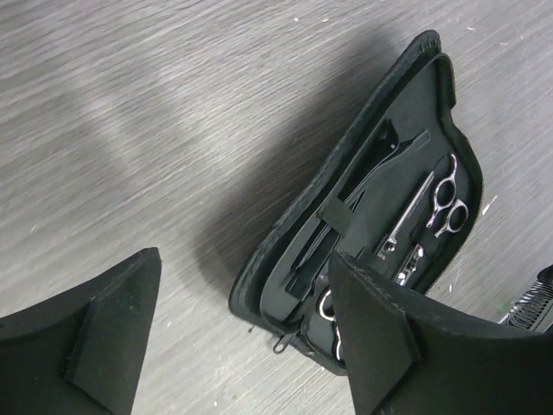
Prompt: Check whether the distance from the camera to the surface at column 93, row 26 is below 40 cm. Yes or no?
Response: yes

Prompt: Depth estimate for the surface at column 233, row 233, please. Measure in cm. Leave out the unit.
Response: 23

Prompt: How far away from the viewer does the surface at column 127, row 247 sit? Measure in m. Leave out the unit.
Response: 0.20

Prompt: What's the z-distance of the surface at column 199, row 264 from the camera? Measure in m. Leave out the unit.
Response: 0.23

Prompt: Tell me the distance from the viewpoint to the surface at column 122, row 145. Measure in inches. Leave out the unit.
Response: 7

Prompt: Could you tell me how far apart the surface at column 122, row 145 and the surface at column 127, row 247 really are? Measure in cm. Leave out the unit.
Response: 6

